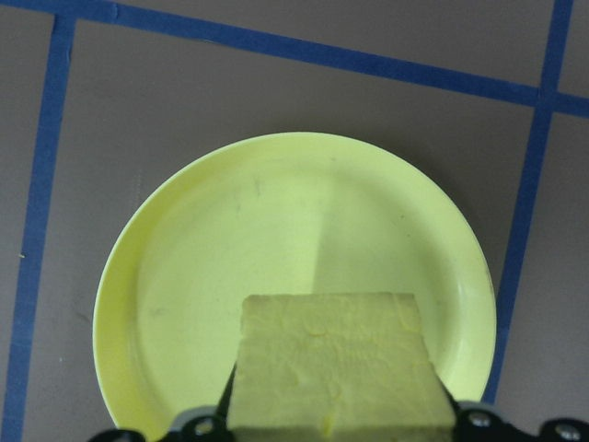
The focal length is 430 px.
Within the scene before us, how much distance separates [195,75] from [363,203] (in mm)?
100

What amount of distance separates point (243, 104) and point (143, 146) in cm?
5.2

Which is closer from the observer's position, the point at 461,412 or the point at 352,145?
the point at 461,412

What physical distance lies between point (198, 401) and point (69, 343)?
0.226 ft

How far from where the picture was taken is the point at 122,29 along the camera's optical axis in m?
0.20

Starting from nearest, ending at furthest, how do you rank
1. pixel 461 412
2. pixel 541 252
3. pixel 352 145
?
pixel 461 412
pixel 352 145
pixel 541 252

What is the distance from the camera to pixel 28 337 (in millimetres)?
204

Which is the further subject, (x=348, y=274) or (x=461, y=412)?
(x=348, y=274)

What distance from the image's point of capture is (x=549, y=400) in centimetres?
23.0

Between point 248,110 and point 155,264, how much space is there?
0.283 feet

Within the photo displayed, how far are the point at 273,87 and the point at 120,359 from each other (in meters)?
0.15

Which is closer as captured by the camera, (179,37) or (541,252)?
(179,37)

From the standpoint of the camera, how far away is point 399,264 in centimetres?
21.2

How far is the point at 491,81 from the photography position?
214mm

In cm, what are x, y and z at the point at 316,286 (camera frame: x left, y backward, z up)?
(-0.9, -21.1, -3.3)

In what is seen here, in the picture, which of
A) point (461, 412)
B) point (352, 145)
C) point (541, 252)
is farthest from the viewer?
point (541, 252)

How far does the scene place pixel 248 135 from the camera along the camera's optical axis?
0.21 m

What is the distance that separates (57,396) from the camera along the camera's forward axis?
0.21 metres

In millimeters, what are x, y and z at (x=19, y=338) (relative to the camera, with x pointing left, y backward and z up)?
(134, -204, -57)

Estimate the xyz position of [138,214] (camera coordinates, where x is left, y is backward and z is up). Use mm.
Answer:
(70, -186, 3)

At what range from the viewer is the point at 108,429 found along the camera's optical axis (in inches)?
7.87

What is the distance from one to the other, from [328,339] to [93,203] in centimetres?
13.5

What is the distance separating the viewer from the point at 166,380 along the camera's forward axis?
20.7cm
